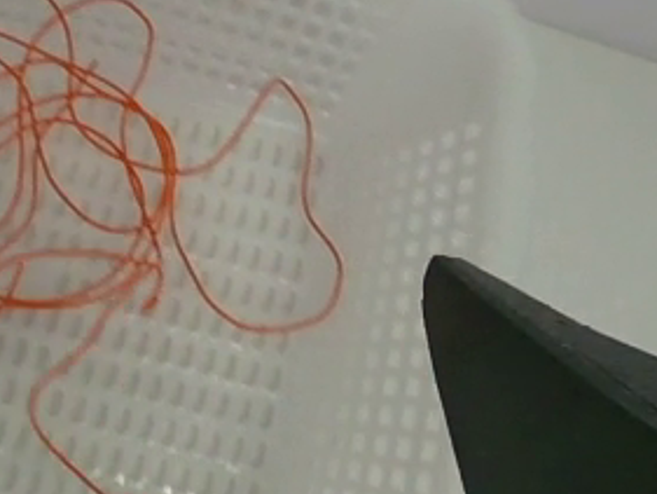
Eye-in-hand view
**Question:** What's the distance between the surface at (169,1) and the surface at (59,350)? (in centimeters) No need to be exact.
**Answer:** About 15 cm.

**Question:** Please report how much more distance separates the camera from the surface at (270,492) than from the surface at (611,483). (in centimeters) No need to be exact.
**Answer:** About 28 cm.

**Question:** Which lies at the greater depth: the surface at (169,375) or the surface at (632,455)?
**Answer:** The surface at (169,375).

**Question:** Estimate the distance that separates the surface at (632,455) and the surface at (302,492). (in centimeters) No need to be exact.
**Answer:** About 28 cm.

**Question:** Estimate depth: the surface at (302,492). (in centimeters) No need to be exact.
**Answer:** About 36 cm.

